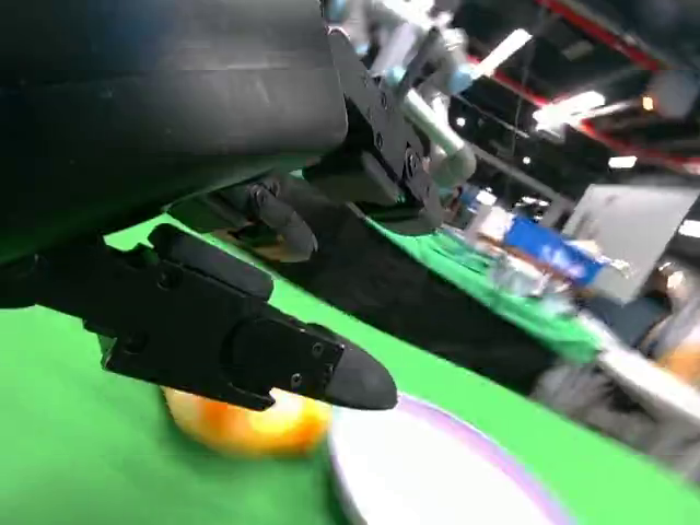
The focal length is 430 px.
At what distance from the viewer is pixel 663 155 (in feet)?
18.668

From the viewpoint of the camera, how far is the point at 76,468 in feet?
0.596

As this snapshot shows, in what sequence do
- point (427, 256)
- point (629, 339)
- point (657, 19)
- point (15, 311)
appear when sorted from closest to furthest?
1. point (15, 311)
2. point (427, 256)
3. point (629, 339)
4. point (657, 19)

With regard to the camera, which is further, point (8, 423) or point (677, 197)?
point (677, 197)

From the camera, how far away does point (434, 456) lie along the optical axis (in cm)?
33.1

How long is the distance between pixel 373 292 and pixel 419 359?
16.37 inches

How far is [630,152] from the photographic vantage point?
5765mm

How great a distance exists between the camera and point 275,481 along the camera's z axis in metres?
0.231

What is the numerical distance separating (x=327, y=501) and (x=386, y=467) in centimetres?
6.4

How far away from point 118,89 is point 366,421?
30.0 cm

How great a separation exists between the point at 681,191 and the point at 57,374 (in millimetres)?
1488

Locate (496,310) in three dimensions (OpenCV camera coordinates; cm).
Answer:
(30.6, 10.1, 94.3)

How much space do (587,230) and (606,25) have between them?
3.491m

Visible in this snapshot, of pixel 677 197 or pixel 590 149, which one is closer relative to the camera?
pixel 677 197

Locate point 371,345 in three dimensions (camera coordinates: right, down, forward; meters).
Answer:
(0.018, 0.094, 0.500)

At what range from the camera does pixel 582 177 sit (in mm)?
5880

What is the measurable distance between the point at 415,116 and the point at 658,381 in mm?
1113

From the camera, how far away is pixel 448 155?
1.576 meters

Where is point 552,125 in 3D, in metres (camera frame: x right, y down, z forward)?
(2.677, -1.897, 5.824)

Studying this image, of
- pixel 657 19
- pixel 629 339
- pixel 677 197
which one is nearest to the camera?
pixel 677 197

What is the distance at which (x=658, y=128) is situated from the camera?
5287mm

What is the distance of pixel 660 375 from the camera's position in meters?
1.288

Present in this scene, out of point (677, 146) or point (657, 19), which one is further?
point (677, 146)
